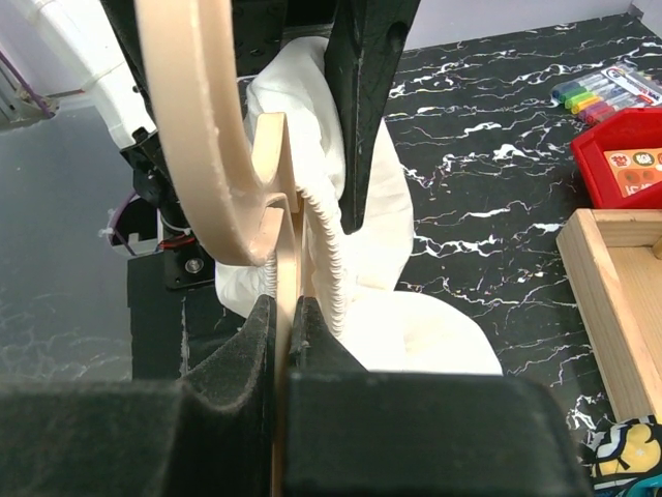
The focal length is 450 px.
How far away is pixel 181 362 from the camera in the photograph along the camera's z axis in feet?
1.425

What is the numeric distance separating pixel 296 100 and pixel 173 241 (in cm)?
39.0

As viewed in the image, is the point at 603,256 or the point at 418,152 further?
the point at 418,152

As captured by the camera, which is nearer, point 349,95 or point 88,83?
point 349,95

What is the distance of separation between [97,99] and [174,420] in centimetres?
43.3

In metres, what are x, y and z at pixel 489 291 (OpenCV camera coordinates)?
(0.166, 0.045, 0.476)

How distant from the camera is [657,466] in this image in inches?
13.04

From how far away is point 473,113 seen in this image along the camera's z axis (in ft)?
2.097

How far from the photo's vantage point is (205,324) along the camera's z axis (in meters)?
0.461

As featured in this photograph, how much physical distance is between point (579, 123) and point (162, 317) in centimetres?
59.1

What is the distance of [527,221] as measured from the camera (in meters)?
0.529

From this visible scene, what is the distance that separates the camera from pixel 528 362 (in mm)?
432

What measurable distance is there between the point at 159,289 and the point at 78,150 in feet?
0.937

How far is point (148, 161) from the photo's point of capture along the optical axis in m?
0.409

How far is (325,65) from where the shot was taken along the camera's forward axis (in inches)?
6.81

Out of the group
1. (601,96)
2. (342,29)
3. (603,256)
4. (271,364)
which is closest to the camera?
(271,364)

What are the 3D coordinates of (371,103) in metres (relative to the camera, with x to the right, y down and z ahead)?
(0.014, -0.052, 0.160)

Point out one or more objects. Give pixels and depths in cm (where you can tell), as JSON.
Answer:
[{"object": "table", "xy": [495, 175], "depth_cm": 57.1}, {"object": "hanger", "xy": [194, 125]}]
